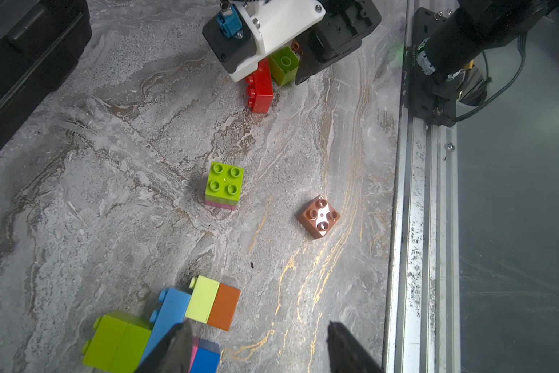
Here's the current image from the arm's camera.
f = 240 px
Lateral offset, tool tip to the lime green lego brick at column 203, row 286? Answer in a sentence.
The lateral shift required before the jaws line up with the lime green lego brick at column 203, row 286 is 4.7 centimetres to the left.
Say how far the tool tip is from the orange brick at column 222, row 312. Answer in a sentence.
The distance separating the orange brick at column 222, row 312 from the fingertips is 11.8 centimetres.
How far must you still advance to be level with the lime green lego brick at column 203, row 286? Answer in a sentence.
The forward distance from the fingertips along the gripper's pointing direction to the lime green lego brick at column 203, row 286 is 8.9 centimetres.
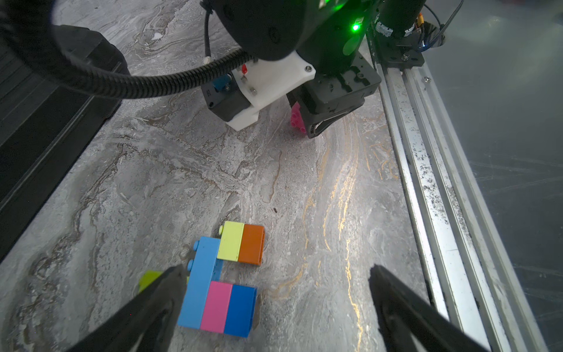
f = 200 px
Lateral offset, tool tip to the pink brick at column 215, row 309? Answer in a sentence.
The lateral shift required before the jaws line up with the pink brick at column 215, row 309 is 4.9 centimetres to the left.
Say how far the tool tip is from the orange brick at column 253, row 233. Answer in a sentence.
The distance separating the orange brick at column 253, row 233 from the fingertips is 9.1 centimetres.
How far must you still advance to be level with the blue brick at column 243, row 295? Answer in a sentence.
The forward distance from the fingertips along the gripper's pointing direction to the blue brick at column 243, row 295 is 3.8 centimetres.
